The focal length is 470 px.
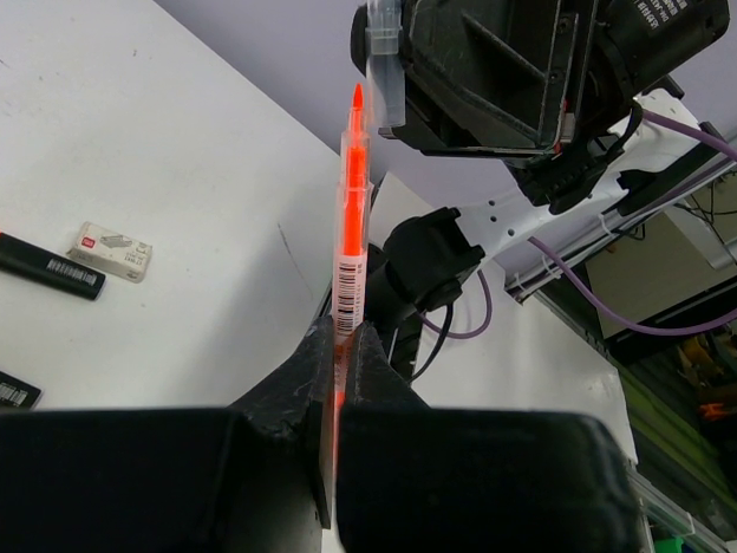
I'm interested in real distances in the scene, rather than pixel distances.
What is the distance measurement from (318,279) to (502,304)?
1.221ft

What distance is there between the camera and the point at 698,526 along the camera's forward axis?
0.73m

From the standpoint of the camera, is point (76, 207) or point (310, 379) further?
point (76, 207)

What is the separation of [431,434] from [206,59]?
2.281 ft

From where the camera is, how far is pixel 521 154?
0.17m

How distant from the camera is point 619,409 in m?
0.83

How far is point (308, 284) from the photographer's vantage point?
510 mm

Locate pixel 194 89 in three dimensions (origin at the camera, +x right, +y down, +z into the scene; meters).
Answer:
(-0.214, -0.230, 0.568)

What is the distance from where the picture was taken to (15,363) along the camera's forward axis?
297mm

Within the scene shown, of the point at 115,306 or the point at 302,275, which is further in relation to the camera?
the point at 302,275

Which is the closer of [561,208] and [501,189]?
[561,208]

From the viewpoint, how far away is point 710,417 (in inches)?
128.43

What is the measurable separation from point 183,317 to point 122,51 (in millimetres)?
342

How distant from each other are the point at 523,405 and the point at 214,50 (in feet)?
2.23

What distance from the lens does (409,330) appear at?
577 mm

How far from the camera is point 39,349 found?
0.31m

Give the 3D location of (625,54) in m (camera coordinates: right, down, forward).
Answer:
(0.129, -0.111, 0.233)

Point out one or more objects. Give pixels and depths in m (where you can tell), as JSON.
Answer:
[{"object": "small white eraser", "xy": [111, 251], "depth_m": 0.364}, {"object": "thin orange plastic pen", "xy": [351, 221], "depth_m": 0.129}, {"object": "orange-tipped black highlighter", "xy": [40, 265], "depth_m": 0.327}, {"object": "small clear plastic pen cap", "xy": [387, 66]}]
